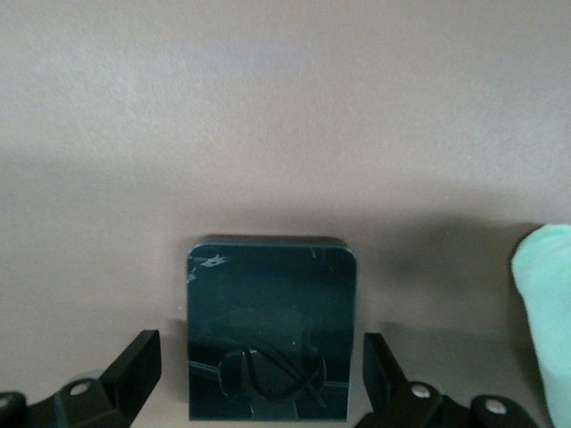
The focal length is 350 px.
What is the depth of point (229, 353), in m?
0.145
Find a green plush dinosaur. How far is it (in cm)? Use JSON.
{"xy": [549, 312], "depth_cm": 13.6}
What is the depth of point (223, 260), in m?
0.141
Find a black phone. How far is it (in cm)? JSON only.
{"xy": [271, 325], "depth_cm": 14.5}
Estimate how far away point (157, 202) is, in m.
0.152
